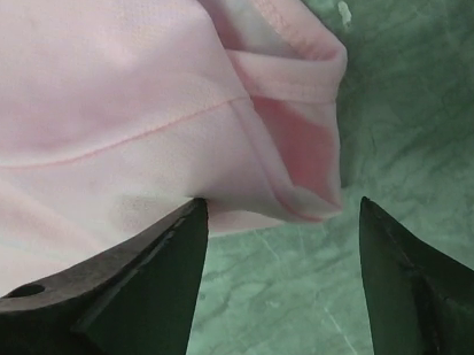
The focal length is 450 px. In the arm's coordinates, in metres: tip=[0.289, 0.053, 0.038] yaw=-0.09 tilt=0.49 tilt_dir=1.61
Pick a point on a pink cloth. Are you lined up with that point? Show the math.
Pink cloth: pixel (123, 66)
Spot straight below the gripper: (281, 209)
Offset right in the picture ≈ -0.052 m
Offset up in the picture ≈ 0.045 m
Picture right, in the arm's axes = (cos(yaw), sin(yaw)) = (cos(-0.09), sin(-0.09)) = (0.996, -0.090)
Picture up, in the arm's axes = (-sin(yaw), cos(yaw)) = (0.090, 0.996)
Move = offset right × picture right + offset up × picture up = -0.052 × (0.996, -0.090) + 0.045 × (0.090, 0.996) = (-0.048, 0.049) m
Target = tip + move = (0.289, 0.053) + (-0.048, 0.049) = (0.241, 0.102) m
Length of the move = √((-0.048)² + 0.049²) = 0.069 m
Lined up (within 0.02 m)? 0.069 ≥ 0.02, so no
